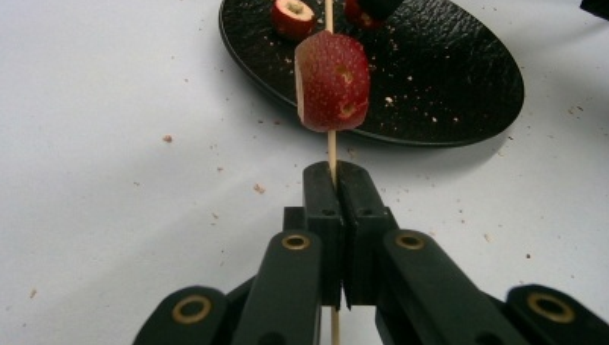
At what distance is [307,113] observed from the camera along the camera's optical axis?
0.309 ft

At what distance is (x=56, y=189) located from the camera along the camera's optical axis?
13.9 centimetres

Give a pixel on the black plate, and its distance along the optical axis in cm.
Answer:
(448, 72), 23.5 cm

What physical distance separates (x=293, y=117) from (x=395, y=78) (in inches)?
3.14

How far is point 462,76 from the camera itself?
232 mm

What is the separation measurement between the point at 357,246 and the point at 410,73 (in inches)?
7.25

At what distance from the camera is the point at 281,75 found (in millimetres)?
188

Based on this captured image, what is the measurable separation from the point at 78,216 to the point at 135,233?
25 millimetres

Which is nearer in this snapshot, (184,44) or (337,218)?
(337,218)

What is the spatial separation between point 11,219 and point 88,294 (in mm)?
47

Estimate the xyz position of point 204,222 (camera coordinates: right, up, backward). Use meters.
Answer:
(-0.044, -0.022, -0.143)

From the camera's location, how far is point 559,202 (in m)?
0.191

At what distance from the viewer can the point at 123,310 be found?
0.117 meters

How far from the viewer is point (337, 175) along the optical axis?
3.92 inches

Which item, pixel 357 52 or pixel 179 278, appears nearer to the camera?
pixel 357 52

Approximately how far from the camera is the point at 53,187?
14.0cm

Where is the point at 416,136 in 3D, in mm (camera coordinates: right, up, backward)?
(58, 19, -171)

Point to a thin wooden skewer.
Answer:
(333, 148)

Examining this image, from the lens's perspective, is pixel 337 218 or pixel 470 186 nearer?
pixel 337 218
